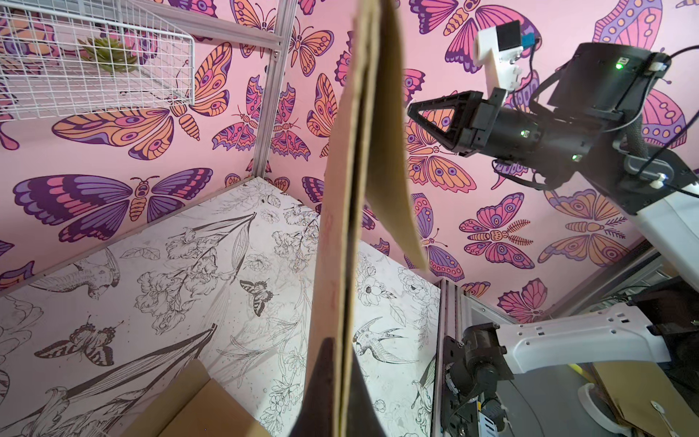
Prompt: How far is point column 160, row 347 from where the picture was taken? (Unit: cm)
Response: 40.2 centimeters.

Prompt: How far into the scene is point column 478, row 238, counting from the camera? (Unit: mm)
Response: 697 millimeters.

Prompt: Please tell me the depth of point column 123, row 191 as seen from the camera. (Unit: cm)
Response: 50.9 centimeters.

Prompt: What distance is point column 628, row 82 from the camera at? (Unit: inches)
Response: 9.3 inches.

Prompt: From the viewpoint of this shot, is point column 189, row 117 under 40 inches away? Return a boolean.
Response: True

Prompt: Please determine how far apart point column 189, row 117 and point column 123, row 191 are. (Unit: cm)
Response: 20.4 centimeters.

